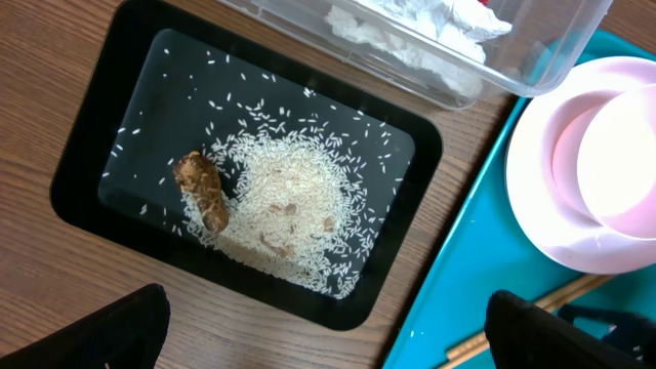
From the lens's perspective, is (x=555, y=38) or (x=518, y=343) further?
(x=555, y=38)

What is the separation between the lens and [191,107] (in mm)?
287

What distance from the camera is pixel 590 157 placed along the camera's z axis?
0.29 m

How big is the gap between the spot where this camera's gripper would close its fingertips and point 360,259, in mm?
214

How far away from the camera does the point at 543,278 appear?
312mm

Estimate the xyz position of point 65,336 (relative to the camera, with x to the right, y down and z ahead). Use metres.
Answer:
(-0.050, 0.029, 0.063)

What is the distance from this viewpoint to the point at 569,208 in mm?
300

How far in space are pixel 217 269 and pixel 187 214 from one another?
0.06 m

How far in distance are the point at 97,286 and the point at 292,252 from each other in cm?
18.3

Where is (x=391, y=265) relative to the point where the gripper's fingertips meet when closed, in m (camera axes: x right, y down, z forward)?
(0.053, 0.034, 0.185)

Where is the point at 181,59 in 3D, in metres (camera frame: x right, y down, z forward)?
(-0.125, -0.107, 0.283)

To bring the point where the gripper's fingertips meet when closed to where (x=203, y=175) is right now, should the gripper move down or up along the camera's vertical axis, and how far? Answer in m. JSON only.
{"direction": "up", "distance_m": 0.041}

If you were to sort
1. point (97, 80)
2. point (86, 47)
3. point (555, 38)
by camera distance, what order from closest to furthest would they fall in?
point (555, 38) < point (97, 80) < point (86, 47)

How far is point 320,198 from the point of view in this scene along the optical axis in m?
0.29

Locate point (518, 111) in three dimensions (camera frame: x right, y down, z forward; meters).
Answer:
(0.164, -0.064, 0.287)

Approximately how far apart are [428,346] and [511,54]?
265 mm

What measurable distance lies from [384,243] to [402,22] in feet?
0.60

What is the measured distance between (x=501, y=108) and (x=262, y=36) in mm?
220

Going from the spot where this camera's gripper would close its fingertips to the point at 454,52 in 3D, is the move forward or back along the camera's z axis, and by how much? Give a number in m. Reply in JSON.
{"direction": "forward", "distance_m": 0.097}

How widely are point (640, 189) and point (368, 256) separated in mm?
251

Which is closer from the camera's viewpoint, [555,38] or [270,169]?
[555,38]

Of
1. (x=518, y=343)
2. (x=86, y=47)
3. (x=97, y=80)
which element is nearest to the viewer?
(x=518, y=343)

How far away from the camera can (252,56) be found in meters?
0.28

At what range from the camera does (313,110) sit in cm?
29.0

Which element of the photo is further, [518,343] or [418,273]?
[418,273]

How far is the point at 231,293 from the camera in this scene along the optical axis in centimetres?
30.7

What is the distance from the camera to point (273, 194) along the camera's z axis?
29.2 cm
